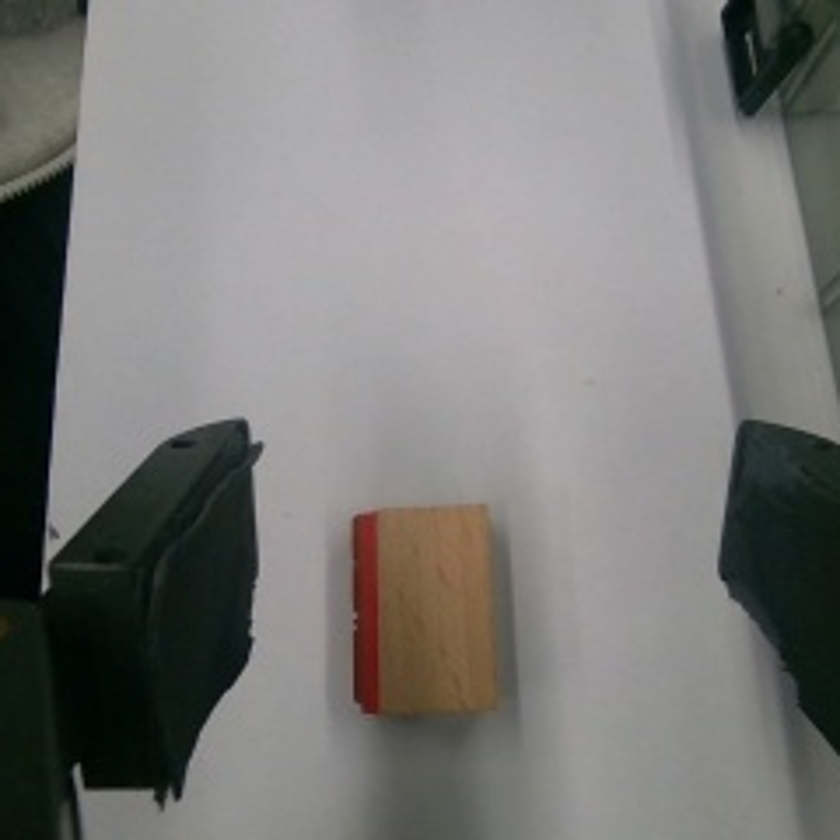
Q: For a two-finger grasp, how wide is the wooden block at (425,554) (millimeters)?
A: The wooden block at (425,554): about 23 millimeters.
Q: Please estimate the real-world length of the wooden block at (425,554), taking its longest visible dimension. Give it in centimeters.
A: That's around 3.5 centimeters.
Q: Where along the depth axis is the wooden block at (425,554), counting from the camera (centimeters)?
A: 13.6 centimeters or so.
